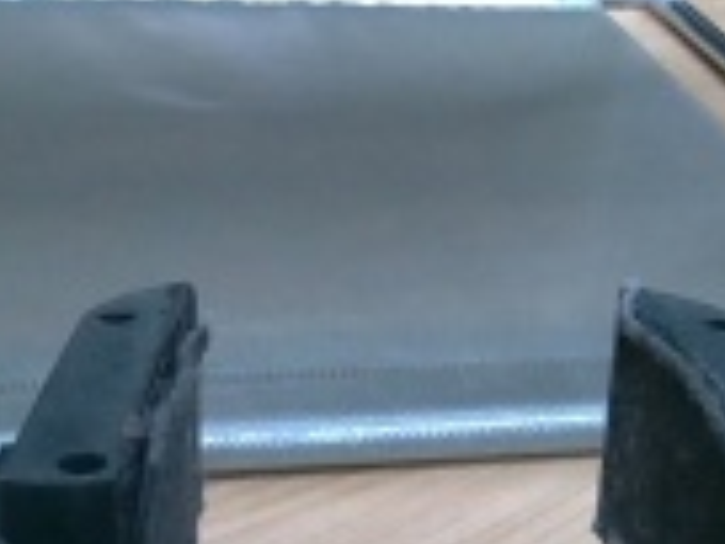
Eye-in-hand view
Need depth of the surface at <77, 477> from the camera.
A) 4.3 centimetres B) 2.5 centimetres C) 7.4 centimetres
C
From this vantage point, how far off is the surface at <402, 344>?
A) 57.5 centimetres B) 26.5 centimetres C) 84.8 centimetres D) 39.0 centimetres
B
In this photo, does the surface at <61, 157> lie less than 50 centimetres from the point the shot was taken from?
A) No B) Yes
B
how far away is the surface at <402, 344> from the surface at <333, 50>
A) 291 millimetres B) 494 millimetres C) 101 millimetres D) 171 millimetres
D
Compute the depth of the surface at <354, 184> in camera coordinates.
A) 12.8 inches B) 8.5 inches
A
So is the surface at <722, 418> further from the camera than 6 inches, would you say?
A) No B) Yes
A
